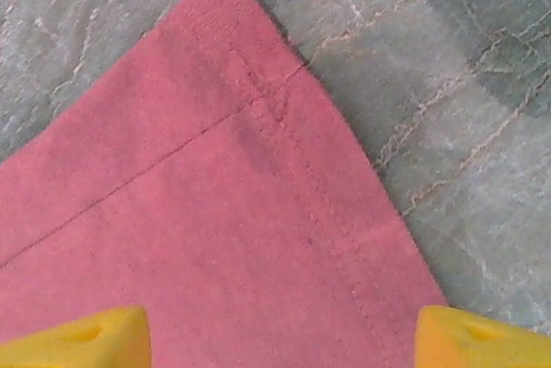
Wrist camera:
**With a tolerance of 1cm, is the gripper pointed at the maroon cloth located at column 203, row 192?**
no

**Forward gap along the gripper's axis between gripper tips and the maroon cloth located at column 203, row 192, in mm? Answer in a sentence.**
Counting only the direction the gripper points, the maroon cloth located at column 203, row 192 is ahead of the jaw tips by 57mm.

